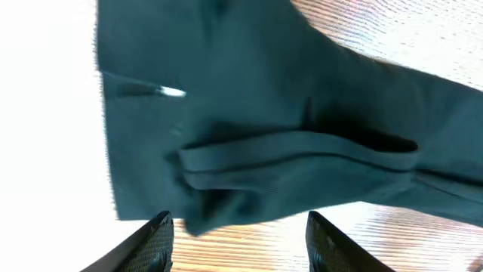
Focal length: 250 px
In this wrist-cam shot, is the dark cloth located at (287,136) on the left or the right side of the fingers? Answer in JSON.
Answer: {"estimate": "right"}
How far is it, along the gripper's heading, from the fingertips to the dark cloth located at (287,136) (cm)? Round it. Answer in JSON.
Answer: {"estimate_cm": 9}
